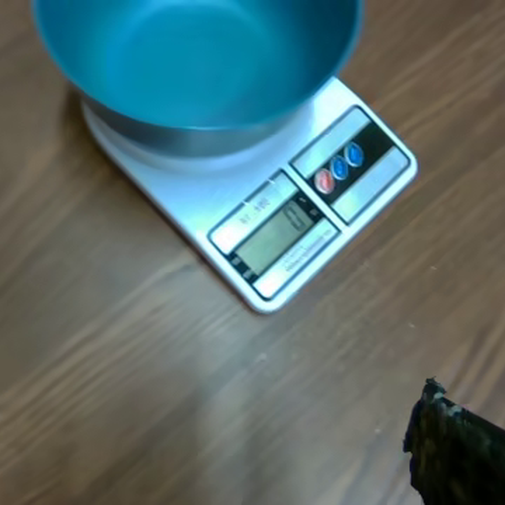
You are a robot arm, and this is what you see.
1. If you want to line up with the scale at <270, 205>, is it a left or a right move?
right
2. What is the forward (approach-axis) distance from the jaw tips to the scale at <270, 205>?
198 millimetres
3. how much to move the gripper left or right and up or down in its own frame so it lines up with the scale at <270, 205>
right 45 millimetres, down 26 millimetres
